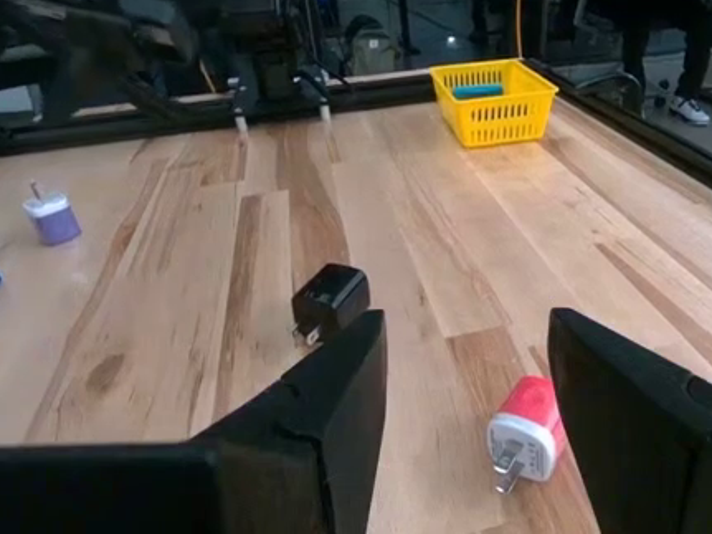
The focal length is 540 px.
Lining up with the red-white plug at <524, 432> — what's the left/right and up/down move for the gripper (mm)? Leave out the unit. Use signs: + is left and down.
[-31, 97]
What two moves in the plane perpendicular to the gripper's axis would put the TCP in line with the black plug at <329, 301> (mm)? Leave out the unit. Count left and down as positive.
[66, 87]
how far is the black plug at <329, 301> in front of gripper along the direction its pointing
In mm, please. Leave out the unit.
181
